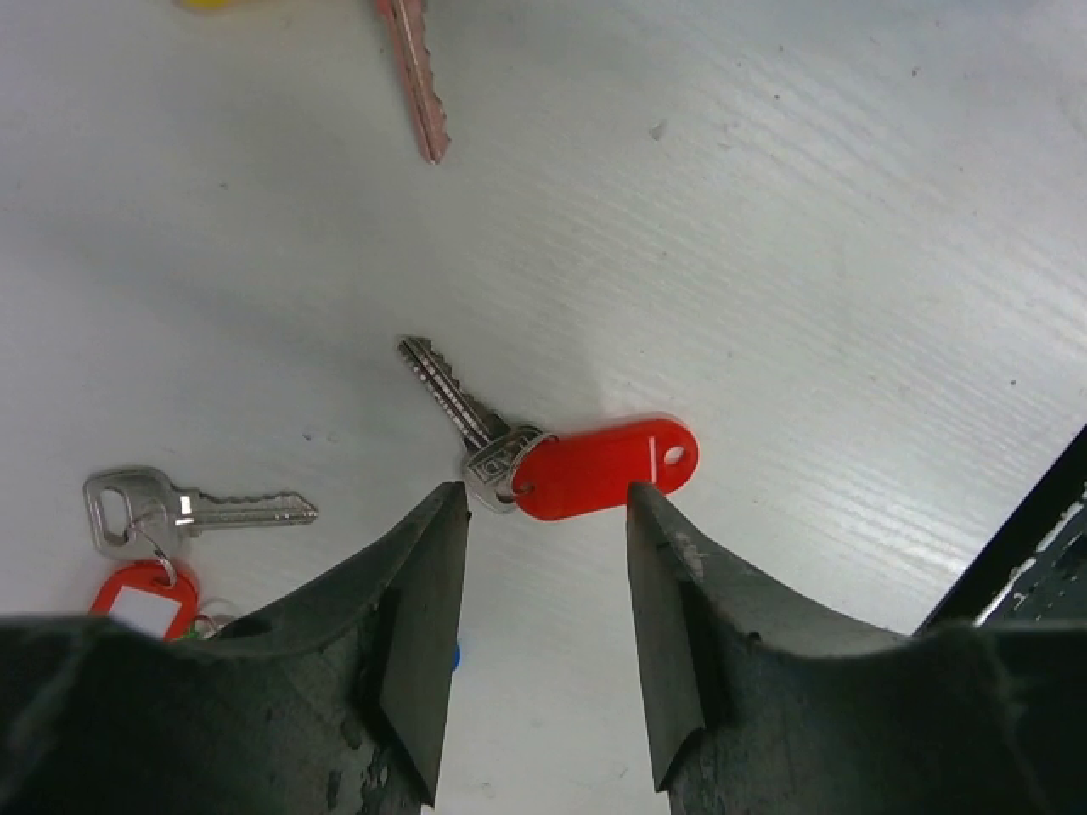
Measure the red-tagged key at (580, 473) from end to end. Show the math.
Physical size ≈ 4.8 cm
Opposite edges: (514, 487), (697, 449)
Size in the image = √((697 - 514)² + (487 - 449)²) = 187 px
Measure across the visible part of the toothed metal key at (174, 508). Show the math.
Physical size ≈ 4.9 cm
Opposite edges: (90, 518), (298, 494)
Size in the image = √((298 - 90)² + (518 - 494)²) = 209 px
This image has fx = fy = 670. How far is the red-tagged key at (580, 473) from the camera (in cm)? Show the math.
Distance from the camera = focal length × physical size / size in the image = 670 × 4.8 / 187 = 17.2 cm
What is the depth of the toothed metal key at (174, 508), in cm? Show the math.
Distance from the camera = focal length × physical size / size in the image = 670 × 4.9 / 209 = 15.7 cm
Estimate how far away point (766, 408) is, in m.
0.172
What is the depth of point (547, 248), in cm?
14.9
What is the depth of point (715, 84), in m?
0.140
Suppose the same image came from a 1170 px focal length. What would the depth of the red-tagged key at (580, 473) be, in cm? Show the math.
Distance from the camera = focal length × physical size / size in the image = 1170 × 4.8 / 187 = 30.0 cm
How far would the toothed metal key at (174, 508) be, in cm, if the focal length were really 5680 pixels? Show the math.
Distance from the camera = focal length × physical size / size in the image = 5680 × 4.9 / 209 = 133.2 cm
